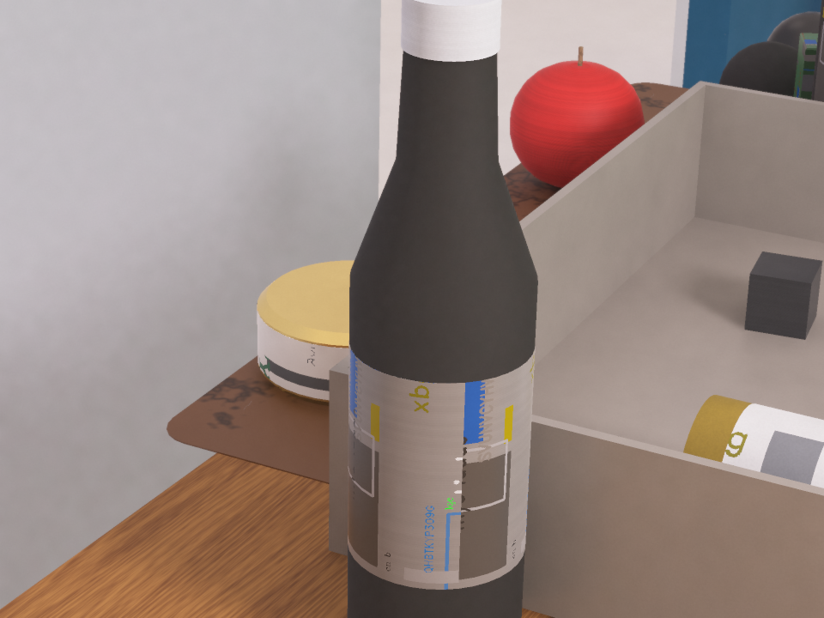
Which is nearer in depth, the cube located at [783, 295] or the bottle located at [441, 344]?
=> The bottle
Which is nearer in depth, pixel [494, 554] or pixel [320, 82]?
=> Pixel [494, 554]
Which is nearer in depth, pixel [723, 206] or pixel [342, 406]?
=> Pixel [342, 406]
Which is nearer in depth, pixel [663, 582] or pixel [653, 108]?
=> Pixel [663, 582]
